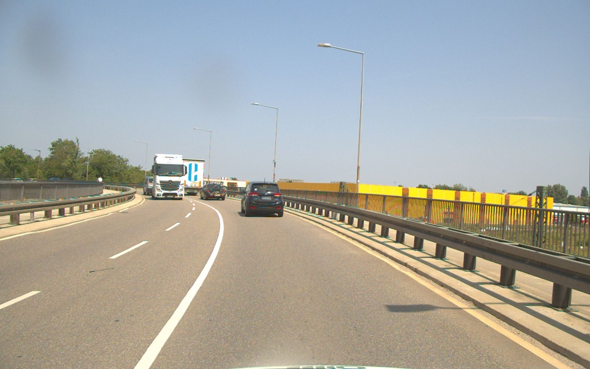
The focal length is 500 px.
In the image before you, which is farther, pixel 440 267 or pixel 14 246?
pixel 14 246

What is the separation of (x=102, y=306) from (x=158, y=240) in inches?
269

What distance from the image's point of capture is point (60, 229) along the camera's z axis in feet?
50.1

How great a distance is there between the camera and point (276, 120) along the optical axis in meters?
47.9

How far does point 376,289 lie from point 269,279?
168 cm

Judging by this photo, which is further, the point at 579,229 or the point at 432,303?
the point at 579,229

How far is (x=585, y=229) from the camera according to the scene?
969 cm

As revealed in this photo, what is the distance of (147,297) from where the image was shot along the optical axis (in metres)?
6.53

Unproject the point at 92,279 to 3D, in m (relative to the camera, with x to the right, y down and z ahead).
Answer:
(-3.16, 1.42, 7.58)

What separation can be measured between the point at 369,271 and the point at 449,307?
8.75 ft

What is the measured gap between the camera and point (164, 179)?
141 ft

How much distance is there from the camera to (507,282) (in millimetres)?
7354

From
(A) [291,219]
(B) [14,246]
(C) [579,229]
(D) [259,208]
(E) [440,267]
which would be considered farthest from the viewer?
(D) [259,208]

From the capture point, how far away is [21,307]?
19.4 ft

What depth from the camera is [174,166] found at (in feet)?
149

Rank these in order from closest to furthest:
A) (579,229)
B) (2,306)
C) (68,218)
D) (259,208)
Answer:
(2,306) < (579,229) < (68,218) < (259,208)

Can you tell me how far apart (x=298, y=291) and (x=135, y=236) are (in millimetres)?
8142

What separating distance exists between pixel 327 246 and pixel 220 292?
5.63 meters

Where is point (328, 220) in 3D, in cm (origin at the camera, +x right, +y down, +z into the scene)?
(109, 143, 1898)

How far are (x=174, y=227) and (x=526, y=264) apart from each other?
477 inches

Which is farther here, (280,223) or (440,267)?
(280,223)

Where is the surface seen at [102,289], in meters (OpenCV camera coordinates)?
(-2.81, 1.45, 7.04)

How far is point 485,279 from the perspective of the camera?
25.2 feet
